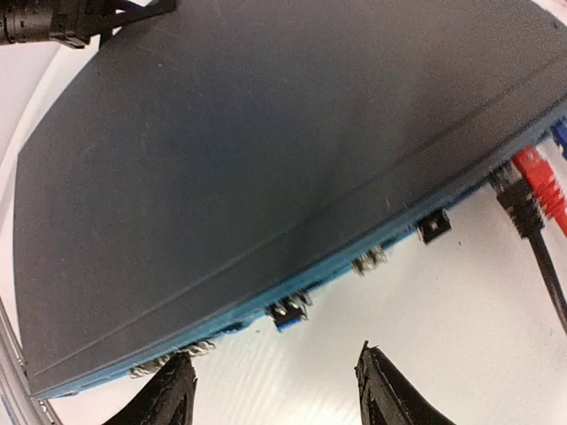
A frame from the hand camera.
Distance from the claw tips to the red plug near 539,175 is estimated at 12 cm.
The fingertips will meet the black plug near 521,205 after a gripper-frame move of 10 cm to the right, 5 cm up and 2 cm forward.
